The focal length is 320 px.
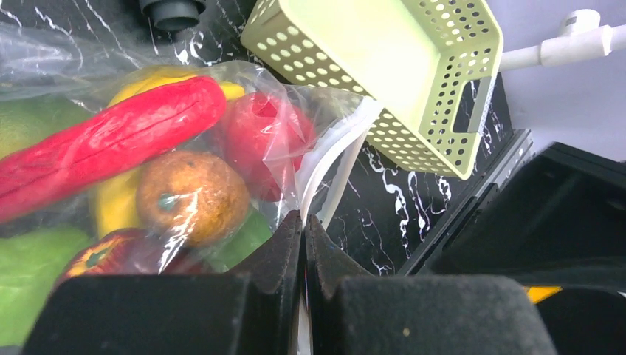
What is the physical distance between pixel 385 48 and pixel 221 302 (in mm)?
413

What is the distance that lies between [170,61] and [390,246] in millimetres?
328

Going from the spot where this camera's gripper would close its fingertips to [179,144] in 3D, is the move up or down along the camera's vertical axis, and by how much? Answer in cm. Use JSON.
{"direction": "up", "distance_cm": 3.5}

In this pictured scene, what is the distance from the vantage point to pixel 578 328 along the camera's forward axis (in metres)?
0.178

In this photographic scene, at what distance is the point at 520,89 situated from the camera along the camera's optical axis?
645 mm

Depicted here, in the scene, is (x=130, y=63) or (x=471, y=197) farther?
(x=471, y=197)

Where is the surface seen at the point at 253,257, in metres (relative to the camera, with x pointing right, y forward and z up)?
(-0.015, 0.090, -0.021)

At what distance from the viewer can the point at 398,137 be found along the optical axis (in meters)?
0.330

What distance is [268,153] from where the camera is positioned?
0.155m

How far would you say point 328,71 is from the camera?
255mm

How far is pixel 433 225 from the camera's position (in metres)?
0.481

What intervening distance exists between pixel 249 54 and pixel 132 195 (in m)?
0.188

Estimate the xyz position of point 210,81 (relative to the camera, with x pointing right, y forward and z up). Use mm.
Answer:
(-50, 163, 51)

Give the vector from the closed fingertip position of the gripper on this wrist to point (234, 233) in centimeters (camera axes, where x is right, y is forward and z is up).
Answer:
(-3.4, 0.8, -0.8)

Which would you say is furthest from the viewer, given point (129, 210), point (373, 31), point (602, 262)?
point (373, 31)

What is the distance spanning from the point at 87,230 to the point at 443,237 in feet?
1.571

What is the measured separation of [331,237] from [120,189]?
0.248m

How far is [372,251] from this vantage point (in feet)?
1.300

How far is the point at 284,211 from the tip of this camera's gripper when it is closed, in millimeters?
9

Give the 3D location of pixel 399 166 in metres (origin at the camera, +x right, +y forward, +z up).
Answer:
(0.120, 0.419, 0.019)

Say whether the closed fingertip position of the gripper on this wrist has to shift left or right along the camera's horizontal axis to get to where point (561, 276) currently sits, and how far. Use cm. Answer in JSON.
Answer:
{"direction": "right", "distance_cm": 10.3}

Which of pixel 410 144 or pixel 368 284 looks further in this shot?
pixel 410 144

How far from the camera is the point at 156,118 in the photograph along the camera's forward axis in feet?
0.472

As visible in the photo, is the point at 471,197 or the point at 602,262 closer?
the point at 602,262

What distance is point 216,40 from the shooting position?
0.266 meters

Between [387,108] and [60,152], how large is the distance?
0.233m

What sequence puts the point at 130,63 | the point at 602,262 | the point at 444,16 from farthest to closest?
the point at 444,16, the point at 130,63, the point at 602,262
